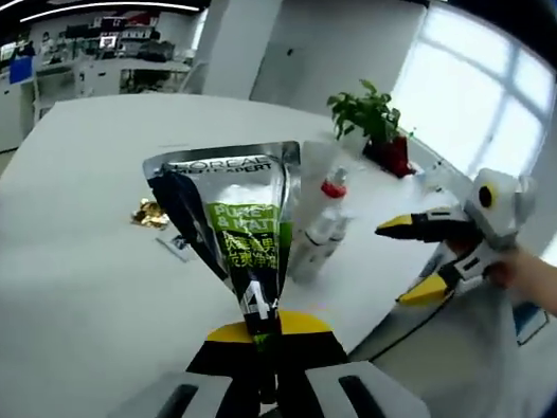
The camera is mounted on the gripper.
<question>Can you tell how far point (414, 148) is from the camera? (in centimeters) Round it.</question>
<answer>201cm.</answer>
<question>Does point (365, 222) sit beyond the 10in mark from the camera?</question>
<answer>Yes.</answer>
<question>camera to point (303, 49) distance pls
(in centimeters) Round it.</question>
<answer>268cm.</answer>
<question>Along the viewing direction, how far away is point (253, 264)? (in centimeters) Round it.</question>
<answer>9cm.</answer>
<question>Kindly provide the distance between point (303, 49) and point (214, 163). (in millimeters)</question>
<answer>3464mm.</answer>
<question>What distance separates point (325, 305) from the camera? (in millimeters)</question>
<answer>309mm.</answer>
